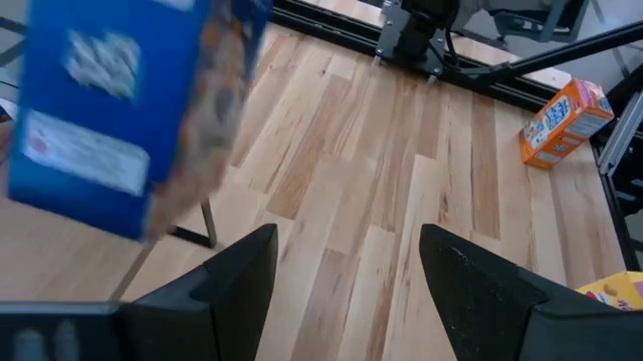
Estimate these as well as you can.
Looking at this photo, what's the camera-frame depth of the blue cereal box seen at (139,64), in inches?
3.2 inches.
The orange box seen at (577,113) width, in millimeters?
78 millimeters wide.
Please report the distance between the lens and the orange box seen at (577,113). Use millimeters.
Its depth is about 438 millimeters.
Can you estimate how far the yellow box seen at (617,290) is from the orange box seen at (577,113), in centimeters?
Close to 25.2 centimeters.
